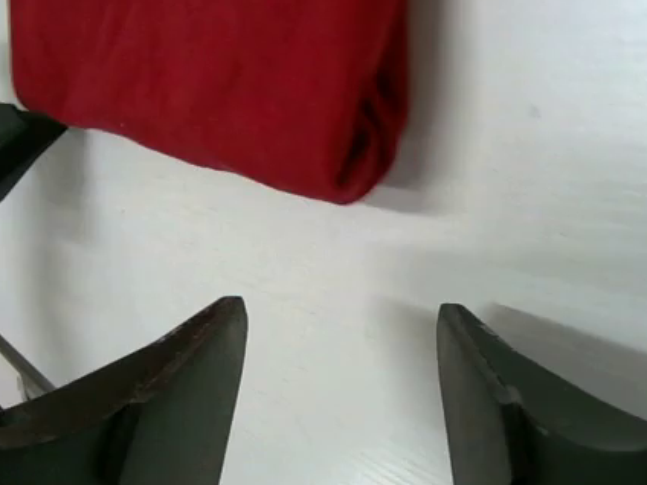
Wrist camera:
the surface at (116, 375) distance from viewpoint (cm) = 9.6
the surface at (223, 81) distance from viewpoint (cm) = 19.1
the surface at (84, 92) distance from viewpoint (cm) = 29.5
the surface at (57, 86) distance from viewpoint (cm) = 32.4
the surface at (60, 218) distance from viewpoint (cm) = 42.9
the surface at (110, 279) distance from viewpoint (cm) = 37.9
